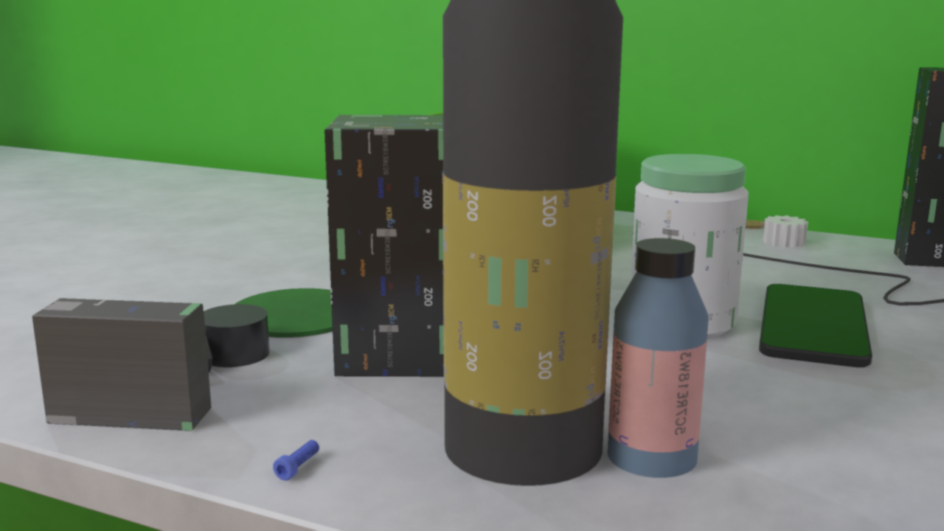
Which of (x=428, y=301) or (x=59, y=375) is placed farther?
(x=428, y=301)

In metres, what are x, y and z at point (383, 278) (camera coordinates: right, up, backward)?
(-0.056, -0.008, -0.607)

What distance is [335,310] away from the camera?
2.014 ft

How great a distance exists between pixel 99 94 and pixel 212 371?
2.940 ft

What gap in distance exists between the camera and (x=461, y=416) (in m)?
0.50

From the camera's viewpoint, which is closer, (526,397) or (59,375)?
(526,397)

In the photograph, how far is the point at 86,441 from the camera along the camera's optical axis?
1.770ft

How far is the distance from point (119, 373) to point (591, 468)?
27.0 cm

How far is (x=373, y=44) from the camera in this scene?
1181 mm

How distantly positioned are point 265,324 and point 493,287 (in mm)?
242

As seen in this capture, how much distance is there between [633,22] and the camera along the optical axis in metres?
1.04

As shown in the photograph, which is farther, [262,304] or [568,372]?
[262,304]

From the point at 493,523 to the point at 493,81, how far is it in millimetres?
209

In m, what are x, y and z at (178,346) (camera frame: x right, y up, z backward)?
(-0.164, -0.045, -0.536)

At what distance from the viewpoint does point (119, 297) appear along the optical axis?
0.78m

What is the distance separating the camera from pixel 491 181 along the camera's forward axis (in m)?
0.45

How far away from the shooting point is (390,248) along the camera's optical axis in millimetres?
602
